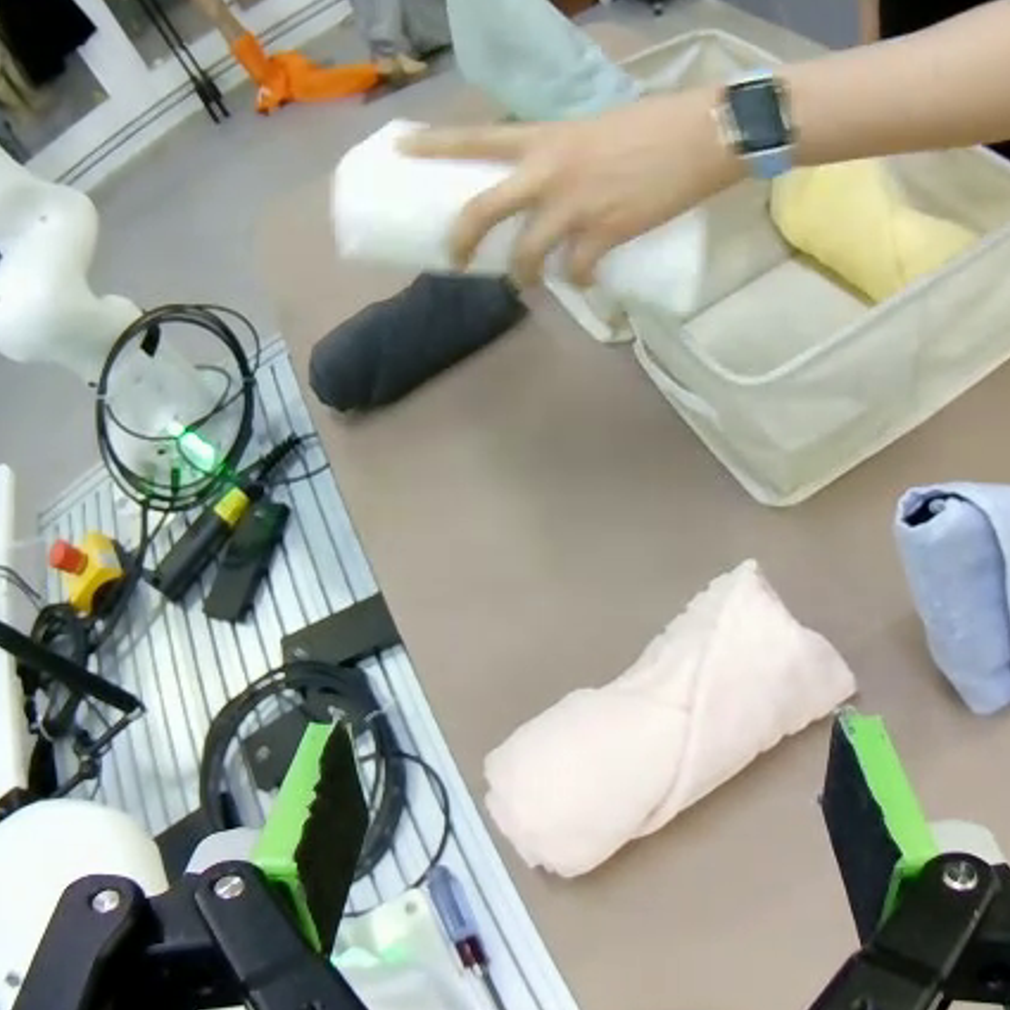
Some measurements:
To get the pink towel located at <735, 676> onto the yellow towel located at <842, 212>, is the required image direction down or up?
A) up
B) down
=> A) up
left or right: which way must the yellow towel located at <842, 212> shift to be centred horizontally in the frame?
A) left
B) right
=> A) left
Is the measured width of the pink towel located at <735, 676> above 20cm?
A) No
B) Yes
=> A) No
left or right: which way should the pink towel located at <735, 676> move to be centred horizontally in the shot?
A) right
B) left
=> B) left
